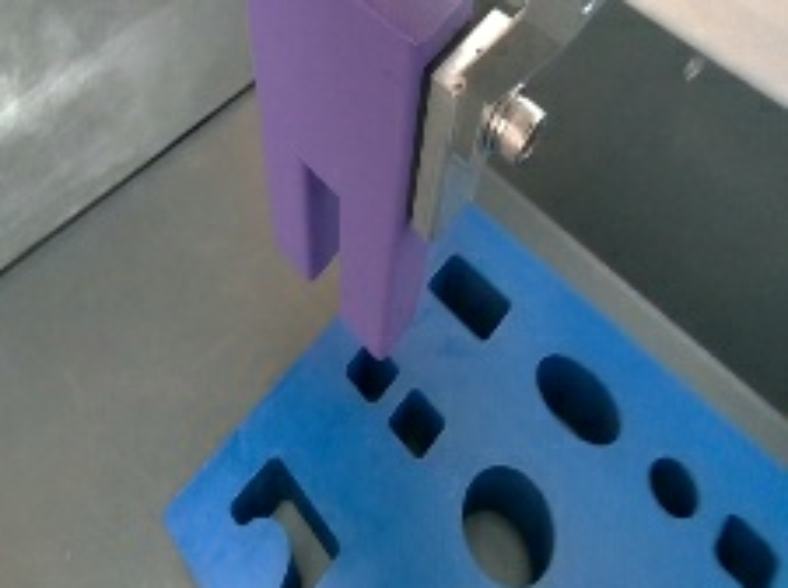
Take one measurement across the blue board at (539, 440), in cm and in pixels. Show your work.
Physical span ≈ 25.8 cm
Edges: (232, 440), (744, 440)
Span in the image = 744 - 232 = 512 px
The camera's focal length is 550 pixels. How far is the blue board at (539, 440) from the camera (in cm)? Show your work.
Distance = focal length · physical span / span in the image = 550 · 25.8 / 512 = 27.7 cm
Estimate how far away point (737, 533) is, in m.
0.258
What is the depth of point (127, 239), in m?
0.425
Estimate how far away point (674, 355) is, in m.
0.347
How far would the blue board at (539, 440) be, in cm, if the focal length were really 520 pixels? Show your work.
Distance = focal length · physical span / span in the image = 520 · 25.8 / 512 = 26.2 cm
